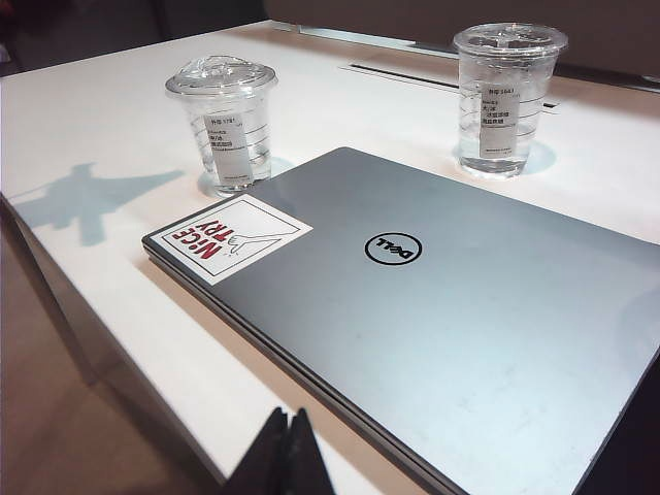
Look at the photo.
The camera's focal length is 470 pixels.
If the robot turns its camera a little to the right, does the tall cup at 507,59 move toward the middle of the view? Yes
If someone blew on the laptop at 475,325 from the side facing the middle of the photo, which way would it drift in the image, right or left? Right
